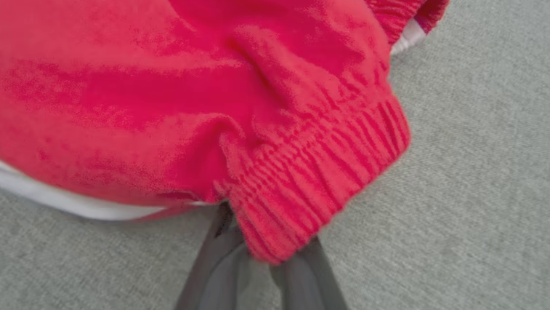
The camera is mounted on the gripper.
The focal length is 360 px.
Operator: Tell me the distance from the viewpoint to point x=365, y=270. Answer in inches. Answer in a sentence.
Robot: Seen from the camera, point x=365, y=270 lies at a depth of 4.6 inches.
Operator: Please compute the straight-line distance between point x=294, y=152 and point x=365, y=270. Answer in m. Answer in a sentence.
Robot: Between point x=294, y=152 and point x=365, y=270, the distance is 0.055 metres.
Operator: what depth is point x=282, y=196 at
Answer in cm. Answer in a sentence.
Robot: Measured from the camera, point x=282, y=196 is 8.1 centimetres away.
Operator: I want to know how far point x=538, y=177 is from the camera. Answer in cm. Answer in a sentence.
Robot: Point x=538, y=177 appears at a camera distance of 14.5 centimetres.
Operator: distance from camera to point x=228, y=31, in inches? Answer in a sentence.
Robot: The z-distance from the camera to point x=228, y=31 is 4.3 inches.
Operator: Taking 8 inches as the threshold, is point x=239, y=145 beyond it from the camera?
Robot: No
